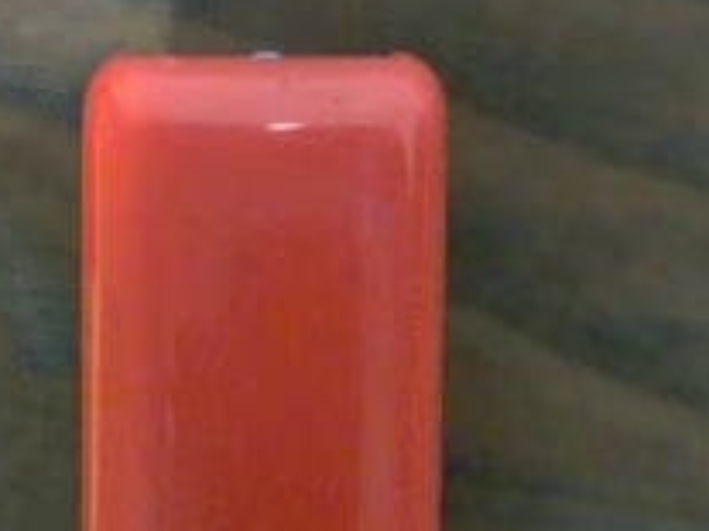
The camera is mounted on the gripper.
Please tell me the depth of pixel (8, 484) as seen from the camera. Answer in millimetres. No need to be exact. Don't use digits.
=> ninety-five millimetres
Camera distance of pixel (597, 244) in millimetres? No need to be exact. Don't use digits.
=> ninety-eight millimetres
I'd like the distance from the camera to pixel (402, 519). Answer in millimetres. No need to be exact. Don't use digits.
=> sixty-eight millimetres
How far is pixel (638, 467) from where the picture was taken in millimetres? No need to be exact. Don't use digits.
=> one hundred millimetres
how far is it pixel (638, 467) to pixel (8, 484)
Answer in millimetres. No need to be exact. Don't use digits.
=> fifty-six millimetres
